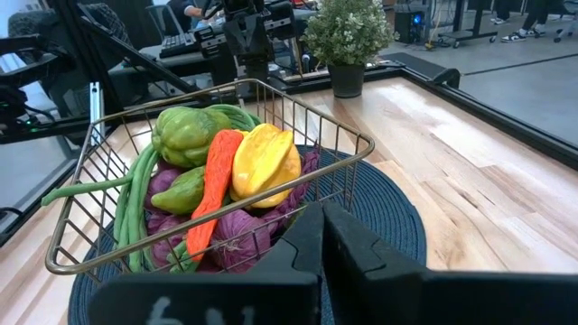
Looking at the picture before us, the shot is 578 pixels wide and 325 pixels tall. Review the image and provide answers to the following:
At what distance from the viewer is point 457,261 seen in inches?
10.69

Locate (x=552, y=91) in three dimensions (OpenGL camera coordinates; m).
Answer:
(2.452, 0.687, -2.748)

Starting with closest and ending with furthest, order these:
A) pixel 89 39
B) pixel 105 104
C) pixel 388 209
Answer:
pixel 388 209 < pixel 89 39 < pixel 105 104

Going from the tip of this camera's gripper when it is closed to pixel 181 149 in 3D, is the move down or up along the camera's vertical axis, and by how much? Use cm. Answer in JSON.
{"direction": "up", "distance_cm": 3.3}

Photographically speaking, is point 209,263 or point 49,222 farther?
point 49,222

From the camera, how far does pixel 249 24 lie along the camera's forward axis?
0.510 metres

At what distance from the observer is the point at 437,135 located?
18.62 inches

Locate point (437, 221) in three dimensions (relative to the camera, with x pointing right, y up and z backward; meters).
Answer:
(0.156, -0.062, -0.316)

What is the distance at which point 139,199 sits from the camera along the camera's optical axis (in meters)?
0.265

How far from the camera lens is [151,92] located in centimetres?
109.9

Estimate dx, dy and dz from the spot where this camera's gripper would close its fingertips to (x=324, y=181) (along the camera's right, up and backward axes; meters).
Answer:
(0.033, -0.006, -0.293)

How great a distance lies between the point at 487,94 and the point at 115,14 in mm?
3209

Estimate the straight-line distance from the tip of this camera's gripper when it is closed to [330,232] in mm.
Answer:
24

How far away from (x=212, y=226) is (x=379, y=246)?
17.3cm

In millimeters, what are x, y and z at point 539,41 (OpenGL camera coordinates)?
(3603, 1800, -4248)

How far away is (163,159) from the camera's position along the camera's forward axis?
0.308 metres

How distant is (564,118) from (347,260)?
310.8cm

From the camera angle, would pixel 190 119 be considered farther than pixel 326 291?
Yes

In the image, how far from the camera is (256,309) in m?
0.037

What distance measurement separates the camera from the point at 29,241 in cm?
37.7

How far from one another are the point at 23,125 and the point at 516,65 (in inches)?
176.28

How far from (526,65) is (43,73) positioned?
4.440m

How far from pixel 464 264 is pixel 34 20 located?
2044mm

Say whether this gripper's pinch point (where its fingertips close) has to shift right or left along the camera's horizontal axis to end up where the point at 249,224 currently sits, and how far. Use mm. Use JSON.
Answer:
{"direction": "left", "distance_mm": 44}

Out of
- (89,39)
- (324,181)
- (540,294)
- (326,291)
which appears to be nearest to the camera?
(540,294)

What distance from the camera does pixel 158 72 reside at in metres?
0.691

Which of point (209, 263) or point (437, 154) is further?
point (437, 154)
